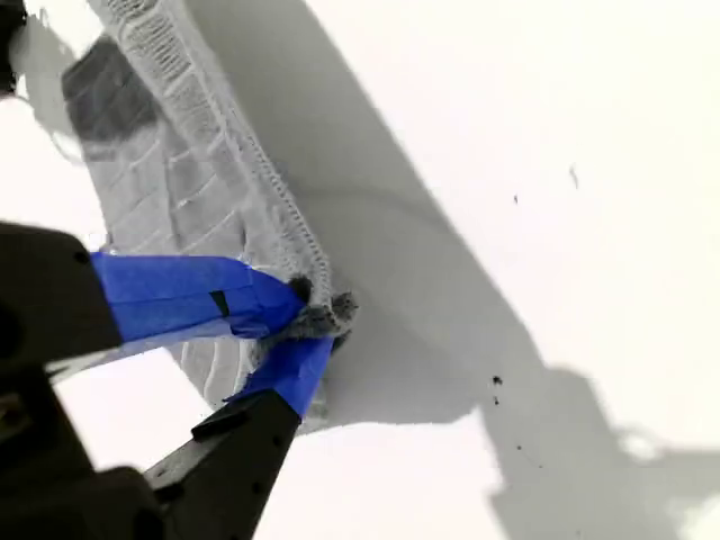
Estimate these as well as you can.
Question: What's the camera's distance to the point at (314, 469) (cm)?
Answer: 27.5 centimetres.

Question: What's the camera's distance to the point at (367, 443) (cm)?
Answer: 25.3 centimetres.

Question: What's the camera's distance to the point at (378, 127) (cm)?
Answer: 22.7 centimetres.

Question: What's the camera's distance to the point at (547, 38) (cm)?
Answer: 18.5 centimetres.

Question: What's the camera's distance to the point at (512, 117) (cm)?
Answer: 19.6 centimetres.

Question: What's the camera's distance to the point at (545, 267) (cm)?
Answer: 19.9 centimetres.

